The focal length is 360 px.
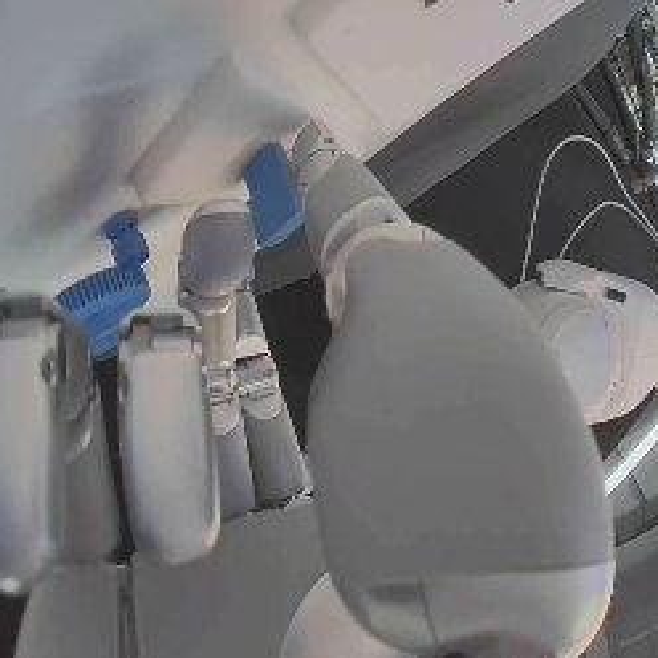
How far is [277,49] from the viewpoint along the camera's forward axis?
0.289ft

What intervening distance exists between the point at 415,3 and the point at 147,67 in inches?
3.10

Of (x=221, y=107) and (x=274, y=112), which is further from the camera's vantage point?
(x=274, y=112)

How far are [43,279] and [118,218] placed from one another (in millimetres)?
40

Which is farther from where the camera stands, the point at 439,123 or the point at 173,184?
the point at 439,123

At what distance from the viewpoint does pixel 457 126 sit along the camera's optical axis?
0.298 m

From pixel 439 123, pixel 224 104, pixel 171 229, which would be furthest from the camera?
pixel 439 123

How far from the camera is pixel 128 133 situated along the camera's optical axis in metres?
0.083

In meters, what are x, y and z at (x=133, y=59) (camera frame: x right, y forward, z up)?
(-0.043, 0.063, 0.047)

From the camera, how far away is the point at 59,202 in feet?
0.283

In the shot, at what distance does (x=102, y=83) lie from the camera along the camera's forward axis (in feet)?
0.204

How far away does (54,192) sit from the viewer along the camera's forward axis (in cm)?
8.1

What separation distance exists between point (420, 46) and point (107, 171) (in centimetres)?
11.6

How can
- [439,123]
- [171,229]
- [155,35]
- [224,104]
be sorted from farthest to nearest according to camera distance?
[439,123], [171,229], [224,104], [155,35]

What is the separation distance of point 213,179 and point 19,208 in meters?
0.067

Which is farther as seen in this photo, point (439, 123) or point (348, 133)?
point (439, 123)

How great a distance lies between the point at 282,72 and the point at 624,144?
725mm

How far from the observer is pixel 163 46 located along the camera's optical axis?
0.065m

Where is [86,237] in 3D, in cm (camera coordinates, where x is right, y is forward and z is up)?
(-9.0, 11.2, 2.6)

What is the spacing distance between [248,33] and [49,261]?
0.322ft

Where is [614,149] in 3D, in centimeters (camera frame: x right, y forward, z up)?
(53.5, 50.7, 25.5)

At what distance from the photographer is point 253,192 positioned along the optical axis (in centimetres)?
12.5

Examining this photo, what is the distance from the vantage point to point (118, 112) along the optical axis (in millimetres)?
73
